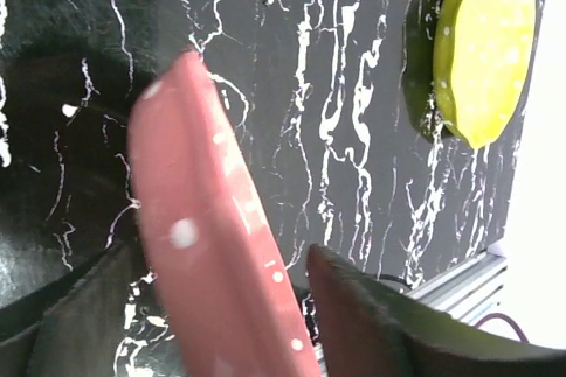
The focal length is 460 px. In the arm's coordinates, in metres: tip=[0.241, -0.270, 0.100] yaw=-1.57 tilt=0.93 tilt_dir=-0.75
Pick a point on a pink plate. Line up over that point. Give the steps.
Pink plate: pixel (219, 315)
Spot straight below the gripper: (91, 203)
Offset right in the picture ~ -0.036 m (measured parallel to the ground, though from here the point appears right of the landing spot)
Offset up in the picture ~ 0.008 m (measured parallel to the ground, though from here the point appears below the landing spot)
Picture right, in the arm's axes = (cos(yaw), sin(yaw)) = (cos(-1.57), sin(-1.57)) = (0.001, -1.000)
Picture up, in the arm's axes = (-sin(yaw), cos(yaw)) = (1.000, 0.001)
Move = offset right * picture right + offset up * picture up = -0.036 * (0.001, -1.000) + 0.008 * (1.000, 0.001) = (0.008, 0.036) m
New position = tip + move = (0.241, -0.270) + (0.008, 0.036) = (0.249, -0.234) m
Length of the move = sqrt(0.008**2 + 0.036**2) = 0.037 m
Lined up before the move (within 0.02 m)? 0.037 >= 0.02, so no
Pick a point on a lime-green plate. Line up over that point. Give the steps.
Lime-green plate: pixel (487, 19)
Spot straight below the gripper: (91, 203)
Offset right in the picture ~ 0.412 m
Offset up in the picture ~ 0.124 m
Picture right, in the arm's axes = (cos(yaw), sin(yaw)) = (cos(-1.57), sin(-1.57)) = (0.001, -1.000)
Picture up, in the arm's axes = (-sin(yaw), cos(yaw)) = (1.000, 0.001)
Move = offset right * picture right + offset up * picture up = 0.412 * (0.001, -1.000) + 0.124 * (1.000, 0.001) = (0.124, -0.412) m
New position = tip + move = (0.241, -0.270) + (0.124, -0.412) = (0.365, -0.682) m
Length of the move = sqrt(0.124**2 + (-0.412)**2) = 0.430 m
Lined up before the move (within 0.02 m)? 0.430 >= 0.02, so no
